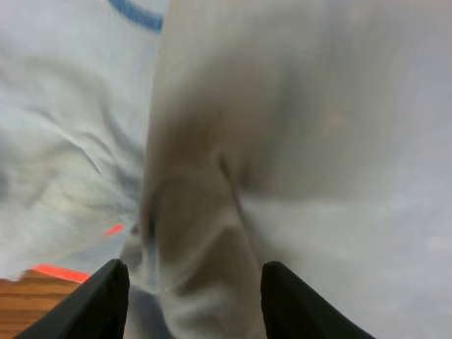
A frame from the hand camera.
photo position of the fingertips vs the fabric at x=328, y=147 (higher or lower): Lower
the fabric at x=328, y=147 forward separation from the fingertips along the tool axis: 7.0 cm
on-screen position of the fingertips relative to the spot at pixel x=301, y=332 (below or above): Above
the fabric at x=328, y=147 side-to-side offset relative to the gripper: Right by 6.4 cm
